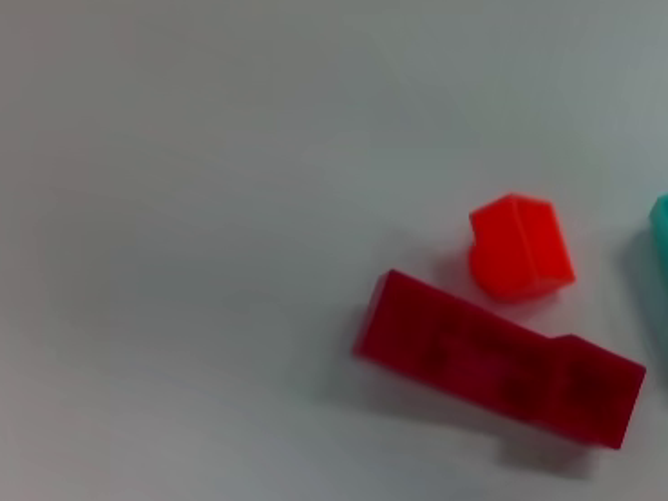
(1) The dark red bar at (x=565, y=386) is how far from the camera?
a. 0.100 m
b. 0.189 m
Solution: b
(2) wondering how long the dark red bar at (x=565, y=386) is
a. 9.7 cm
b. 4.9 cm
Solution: b
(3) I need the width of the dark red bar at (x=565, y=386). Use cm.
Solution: 1.5 cm
